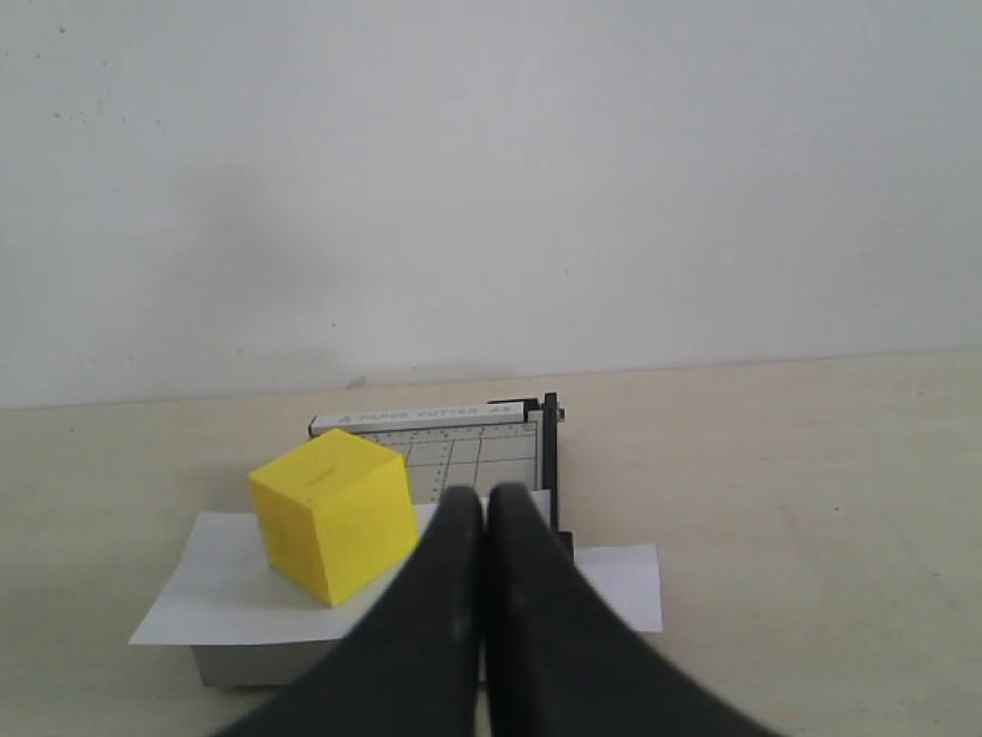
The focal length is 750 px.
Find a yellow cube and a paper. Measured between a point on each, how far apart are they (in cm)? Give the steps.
Yellow cube: pixel (335, 515), depth ≈ 37.8 cm
Paper: pixel (223, 598), depth ≈ 40.4 cm
Difference in the image plane ≈ 8.1 cm
Depth difference = 40.4 - 37.8 = 2.6 cm
Distance = sqrt(difference in the image plane^2 + depth difference^2) = sqrt(8.1^2 + 2.6^2) = 8.5 cm
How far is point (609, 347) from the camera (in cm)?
68.0
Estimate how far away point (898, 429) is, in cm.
54.8
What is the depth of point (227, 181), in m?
0.651
